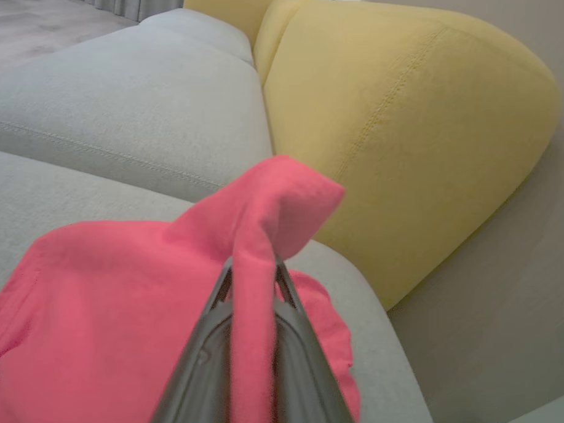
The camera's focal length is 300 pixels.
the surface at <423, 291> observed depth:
63.5 centimeters
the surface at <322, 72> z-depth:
64.4 centimeters
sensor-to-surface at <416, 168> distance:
46.6 centimeters
